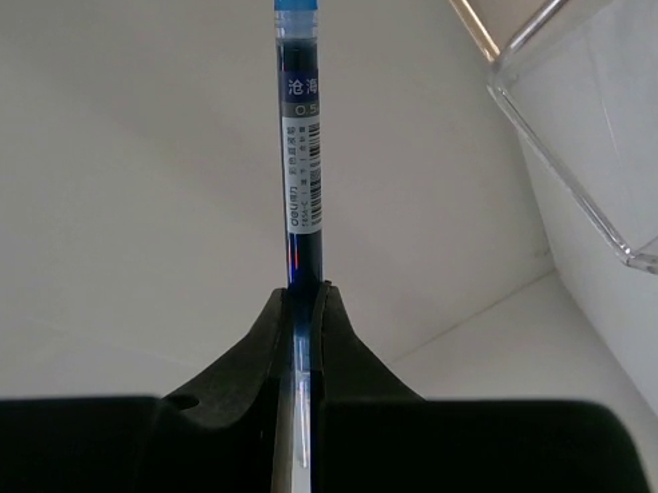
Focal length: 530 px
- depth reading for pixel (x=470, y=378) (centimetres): 101.9
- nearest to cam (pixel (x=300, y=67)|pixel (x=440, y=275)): pixel (x=300, y=67)
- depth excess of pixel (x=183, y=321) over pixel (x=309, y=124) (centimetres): 57.1
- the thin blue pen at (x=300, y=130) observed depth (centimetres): 11.6
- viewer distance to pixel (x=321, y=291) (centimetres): 13.4
